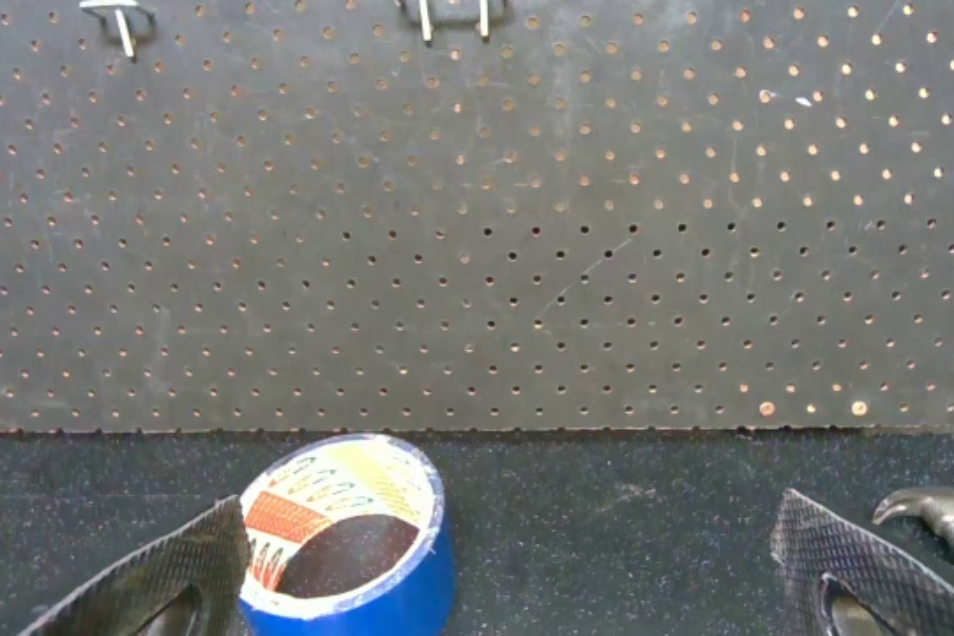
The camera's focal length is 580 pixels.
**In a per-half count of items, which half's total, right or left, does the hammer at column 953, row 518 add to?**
right

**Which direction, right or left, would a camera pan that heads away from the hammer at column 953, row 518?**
left

